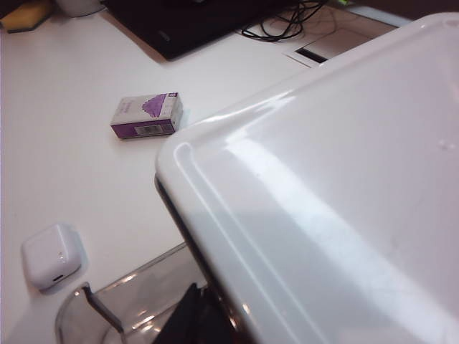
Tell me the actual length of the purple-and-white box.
The physical length of the purple-and-white box comes to roughly 82 mm.
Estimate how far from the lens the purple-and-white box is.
The estimated depth of the purple-and-white box from the camera is 387 mm.
